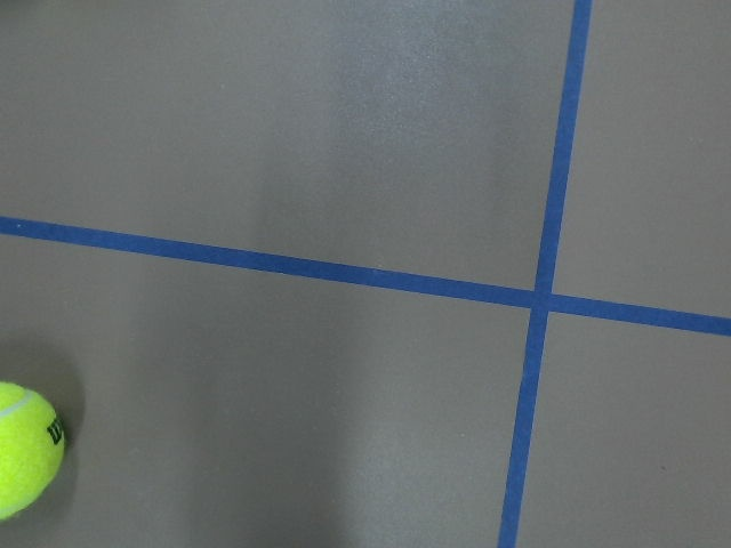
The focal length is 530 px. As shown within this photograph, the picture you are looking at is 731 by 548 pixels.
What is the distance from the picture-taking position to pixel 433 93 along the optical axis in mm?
308

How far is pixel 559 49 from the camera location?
12.10 inches

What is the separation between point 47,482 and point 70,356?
0.231 ft

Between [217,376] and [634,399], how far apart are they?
9.54 inches

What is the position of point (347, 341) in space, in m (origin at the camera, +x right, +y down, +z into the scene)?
(-0.010, 0.041, 0.307)

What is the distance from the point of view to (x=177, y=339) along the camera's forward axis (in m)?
0.307

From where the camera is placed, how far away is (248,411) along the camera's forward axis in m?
0.307

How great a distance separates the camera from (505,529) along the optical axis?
30.4cm

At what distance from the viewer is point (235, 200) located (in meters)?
0.308

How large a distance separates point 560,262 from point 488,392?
0.086m

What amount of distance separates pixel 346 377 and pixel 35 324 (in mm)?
184

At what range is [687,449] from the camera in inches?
11.98

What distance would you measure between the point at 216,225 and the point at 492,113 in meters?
0.174

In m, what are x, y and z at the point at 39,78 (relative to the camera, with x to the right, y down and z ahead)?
(-0.193, -0.115, 0.310)

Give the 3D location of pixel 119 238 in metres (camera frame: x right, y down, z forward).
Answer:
(-0.144, -0.020, 0.308)

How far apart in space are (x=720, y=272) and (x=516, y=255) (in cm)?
11.9

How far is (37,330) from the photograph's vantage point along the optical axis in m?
0.307

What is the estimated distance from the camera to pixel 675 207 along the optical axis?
0.306m
